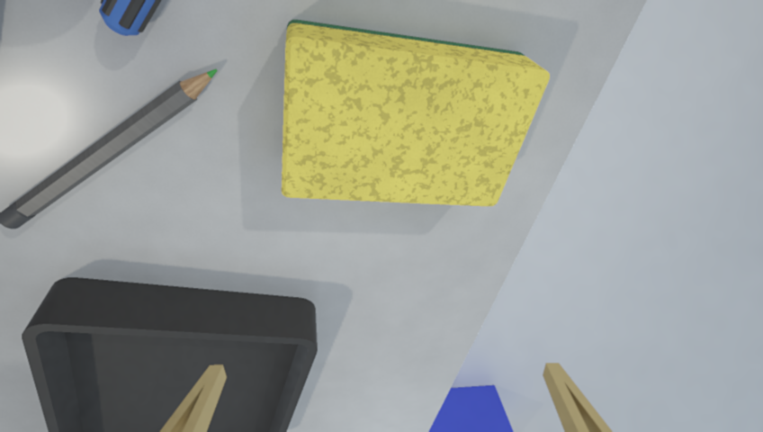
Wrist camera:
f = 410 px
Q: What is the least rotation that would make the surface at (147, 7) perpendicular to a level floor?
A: around 37 degrees
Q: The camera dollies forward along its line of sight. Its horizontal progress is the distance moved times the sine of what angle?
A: around 39 degrees
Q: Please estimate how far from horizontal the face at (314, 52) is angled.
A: around 0 degrees
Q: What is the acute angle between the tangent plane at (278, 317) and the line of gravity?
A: around 0 degrees
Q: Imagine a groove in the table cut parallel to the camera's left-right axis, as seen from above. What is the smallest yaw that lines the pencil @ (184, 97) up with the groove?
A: around 30 degrees
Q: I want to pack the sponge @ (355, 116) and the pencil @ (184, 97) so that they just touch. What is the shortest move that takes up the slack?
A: around 29 millimeters
